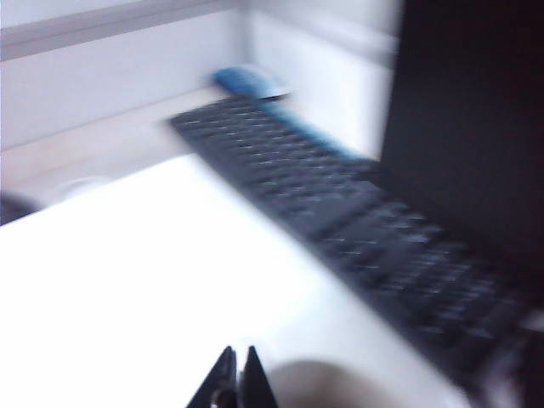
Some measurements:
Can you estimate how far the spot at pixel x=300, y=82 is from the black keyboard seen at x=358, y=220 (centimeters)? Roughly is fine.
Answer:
roughly 36 cm
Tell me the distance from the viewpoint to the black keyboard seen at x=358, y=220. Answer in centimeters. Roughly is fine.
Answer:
It's roughly 36 cm from the lens.
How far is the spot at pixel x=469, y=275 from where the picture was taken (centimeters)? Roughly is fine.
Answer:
About 31 cm.
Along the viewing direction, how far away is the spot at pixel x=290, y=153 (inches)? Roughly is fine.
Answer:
Somewhere near 18 in.
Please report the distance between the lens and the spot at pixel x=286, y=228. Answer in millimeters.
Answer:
Depth: 365 mm.
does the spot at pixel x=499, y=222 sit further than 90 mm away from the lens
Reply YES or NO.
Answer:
YES
